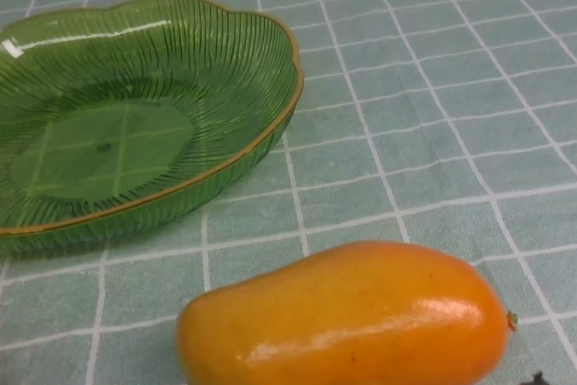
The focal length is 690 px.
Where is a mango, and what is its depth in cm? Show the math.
Position in the image: (333, 342)
Opposite edges: (187, 382), (494, 292)
Span in the image = √((494 − 187)² + (382 − 292)²) = 320 px
True span ≈ 11.2 cm
Distance = focal length × true span ÷ span in the image = 690 × 11.2 ÷ 320 = 24.1 cm
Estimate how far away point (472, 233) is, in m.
0.33
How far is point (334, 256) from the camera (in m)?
0.25
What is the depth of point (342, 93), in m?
0.44
